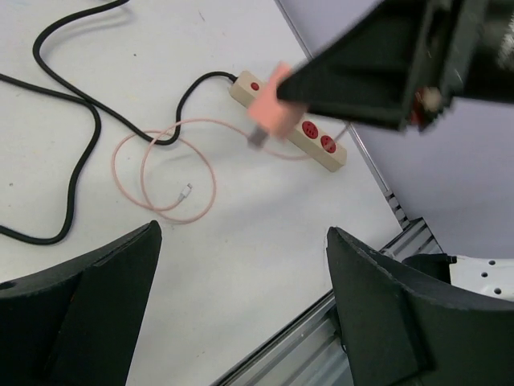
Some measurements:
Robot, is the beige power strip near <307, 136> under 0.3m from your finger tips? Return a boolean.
false

